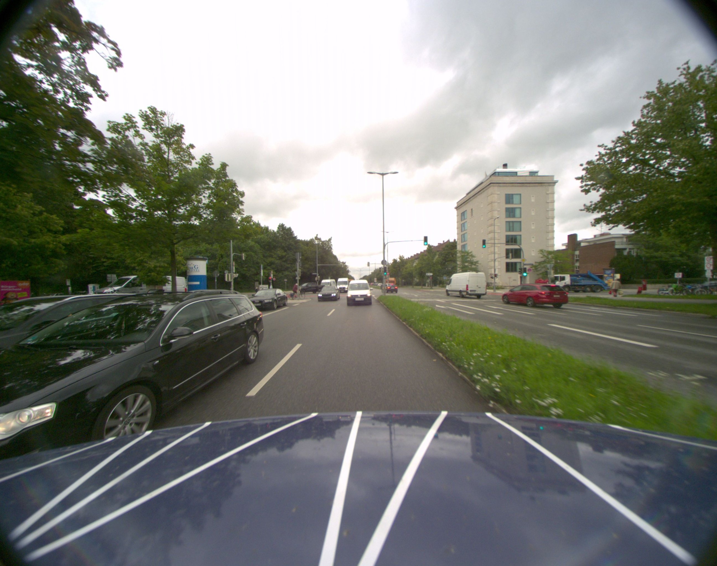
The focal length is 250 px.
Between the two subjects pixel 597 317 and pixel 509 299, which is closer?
pixel 597 317

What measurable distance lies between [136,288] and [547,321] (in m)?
26.3

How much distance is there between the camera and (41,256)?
37.5ft

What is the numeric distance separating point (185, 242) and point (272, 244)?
50.5 meters

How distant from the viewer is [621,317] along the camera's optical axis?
11.7 m

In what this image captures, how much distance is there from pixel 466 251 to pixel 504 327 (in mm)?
48285

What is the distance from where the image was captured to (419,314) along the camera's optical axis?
9.59 m

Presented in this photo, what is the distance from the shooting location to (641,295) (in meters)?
22.0

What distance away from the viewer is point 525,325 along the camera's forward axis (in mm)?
9104

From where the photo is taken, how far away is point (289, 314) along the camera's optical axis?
14.2 m

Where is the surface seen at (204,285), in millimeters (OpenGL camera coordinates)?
(-12763, 38, -20595)

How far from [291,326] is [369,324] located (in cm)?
311

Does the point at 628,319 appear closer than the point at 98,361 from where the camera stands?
No

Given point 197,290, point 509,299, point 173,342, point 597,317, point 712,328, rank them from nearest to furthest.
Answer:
1. point 173,342
2. point 712,328
3. point 597,317
4. point 509,299
5. point 197,290

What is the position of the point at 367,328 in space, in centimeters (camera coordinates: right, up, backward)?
(27, -156, -932)

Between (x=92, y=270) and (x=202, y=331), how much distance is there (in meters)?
33.4

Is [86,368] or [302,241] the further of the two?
[302,241]

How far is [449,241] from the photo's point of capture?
7954 centimetres

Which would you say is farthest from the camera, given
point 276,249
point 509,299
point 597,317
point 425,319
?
point 276,249

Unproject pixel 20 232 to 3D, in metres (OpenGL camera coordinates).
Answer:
(-15.03, 2.37, -11.14)

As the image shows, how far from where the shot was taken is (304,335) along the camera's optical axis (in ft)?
27.5

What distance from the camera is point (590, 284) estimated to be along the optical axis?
39755 mm

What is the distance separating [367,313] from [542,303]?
1004 cm
